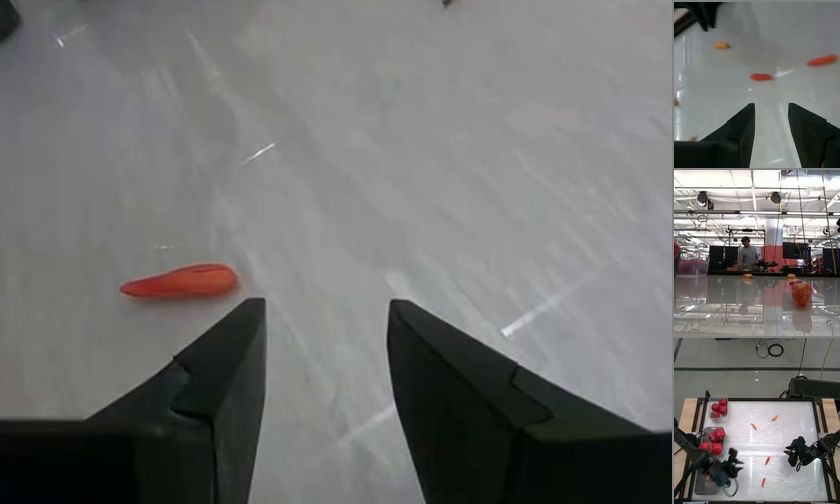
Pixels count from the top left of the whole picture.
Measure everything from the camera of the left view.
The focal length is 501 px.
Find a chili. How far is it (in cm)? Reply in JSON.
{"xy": [181, 280], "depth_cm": 24.6}
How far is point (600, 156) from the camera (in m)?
0.238
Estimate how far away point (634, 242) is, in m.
0.215
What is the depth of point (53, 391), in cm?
24.5
